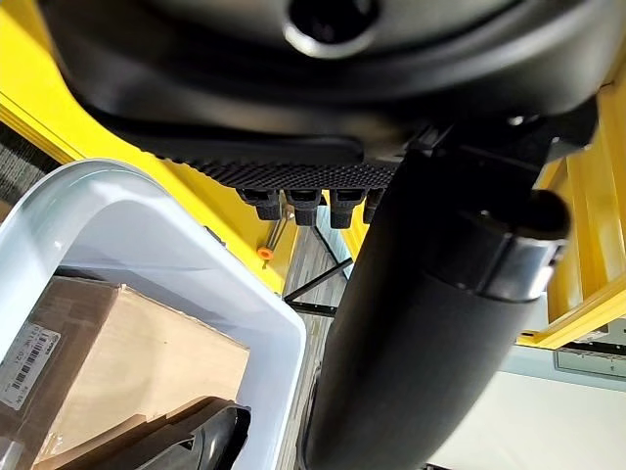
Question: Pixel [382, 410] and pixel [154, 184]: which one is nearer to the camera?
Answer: Pixel [382, 410].

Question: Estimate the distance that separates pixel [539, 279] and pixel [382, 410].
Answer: Approximately 4.4 cm.

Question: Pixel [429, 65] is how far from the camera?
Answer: Approximately 4.4 cm.

